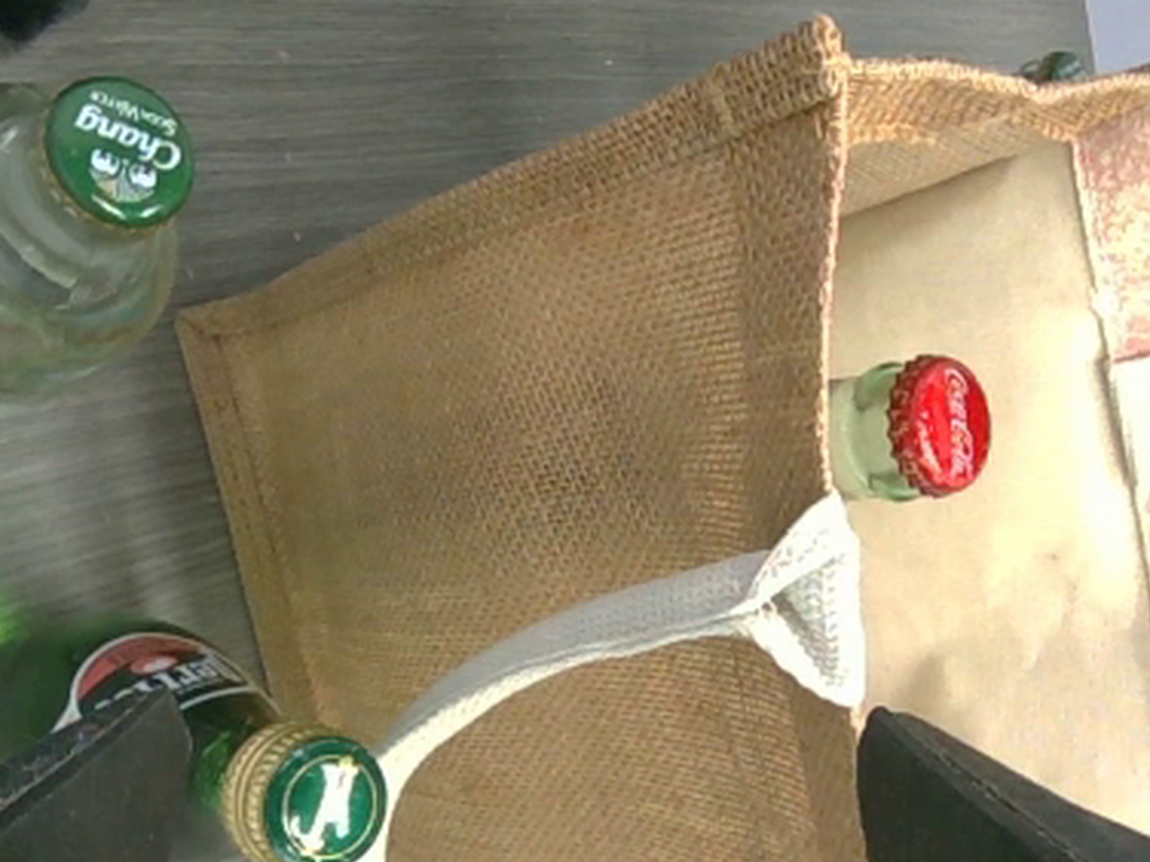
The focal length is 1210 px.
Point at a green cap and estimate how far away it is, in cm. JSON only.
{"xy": [117, 142], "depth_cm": 21.0}
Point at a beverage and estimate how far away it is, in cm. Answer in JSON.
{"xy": [1, 258], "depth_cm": 22.9}
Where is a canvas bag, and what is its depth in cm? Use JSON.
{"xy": [539, 401], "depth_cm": 27.9}
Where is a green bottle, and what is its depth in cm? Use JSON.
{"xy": [295, 793], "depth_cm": 21.1}
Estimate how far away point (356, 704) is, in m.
0.39
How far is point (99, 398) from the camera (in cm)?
37.5
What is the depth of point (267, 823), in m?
0.21
